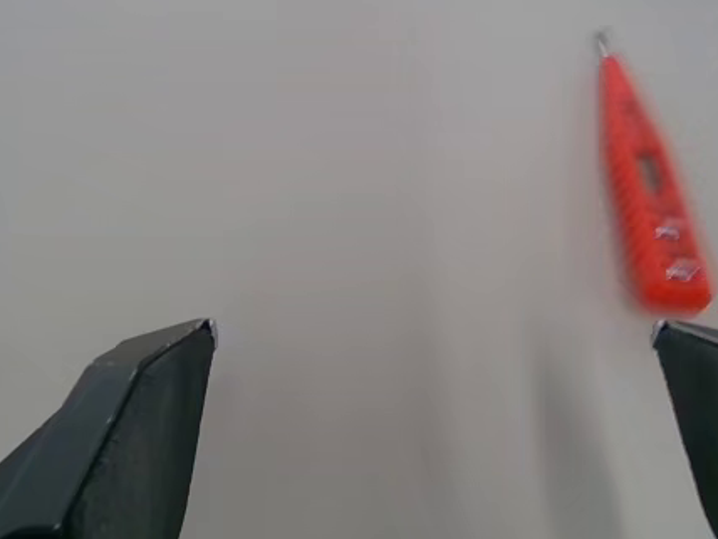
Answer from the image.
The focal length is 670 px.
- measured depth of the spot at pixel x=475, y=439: 13.3 centimetres
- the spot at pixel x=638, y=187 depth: 17.0 centimetres
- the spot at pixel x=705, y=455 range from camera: 8.4 centimetres
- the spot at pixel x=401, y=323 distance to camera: 14.7 centimetres
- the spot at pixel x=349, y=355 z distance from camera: 14.0 centimetres
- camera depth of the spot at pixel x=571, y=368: 14.5 centimetres
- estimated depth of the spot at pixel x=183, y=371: 8.9 centimetres
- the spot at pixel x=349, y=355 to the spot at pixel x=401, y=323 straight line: 1.5 centimetres
